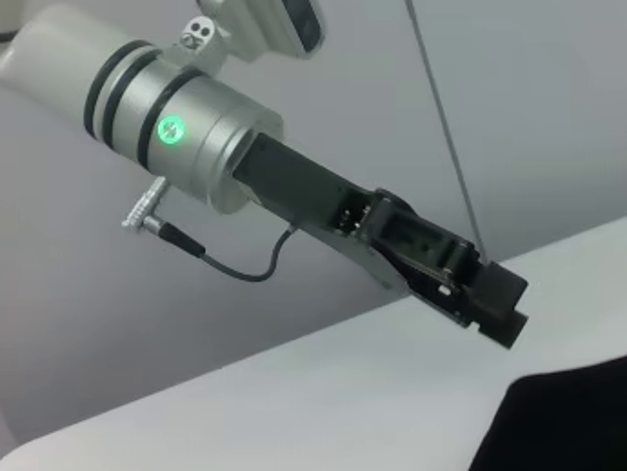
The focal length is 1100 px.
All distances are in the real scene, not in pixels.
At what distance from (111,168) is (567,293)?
356 mm

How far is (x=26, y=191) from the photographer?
0.846 meters

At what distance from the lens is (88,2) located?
2.644 feet

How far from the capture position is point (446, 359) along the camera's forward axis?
2.253 feet

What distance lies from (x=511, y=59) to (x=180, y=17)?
0.840 feet

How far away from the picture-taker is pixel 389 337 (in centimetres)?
74.3

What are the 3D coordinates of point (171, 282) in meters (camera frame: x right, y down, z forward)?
(-0.112, 0.037, 0.878)

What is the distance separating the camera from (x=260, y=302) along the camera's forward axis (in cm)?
88.9

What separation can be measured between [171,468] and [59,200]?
0.270m

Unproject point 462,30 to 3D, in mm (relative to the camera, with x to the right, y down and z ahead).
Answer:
(115, -158, 836)

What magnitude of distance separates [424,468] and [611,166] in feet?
1.289

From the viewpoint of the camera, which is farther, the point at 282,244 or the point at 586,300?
the point at 282,244

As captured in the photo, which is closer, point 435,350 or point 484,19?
point 435,350

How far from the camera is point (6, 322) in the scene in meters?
0.877

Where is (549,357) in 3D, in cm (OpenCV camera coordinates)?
(13.8, 7.1, 64.7)

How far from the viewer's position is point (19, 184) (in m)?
0.844

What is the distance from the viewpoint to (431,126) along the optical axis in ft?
2.812

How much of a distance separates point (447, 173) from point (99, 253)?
0.281 m

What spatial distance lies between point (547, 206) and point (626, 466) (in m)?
0.398

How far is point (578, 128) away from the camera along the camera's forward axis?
0.867 meters

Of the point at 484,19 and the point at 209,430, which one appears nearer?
the point at 209,430
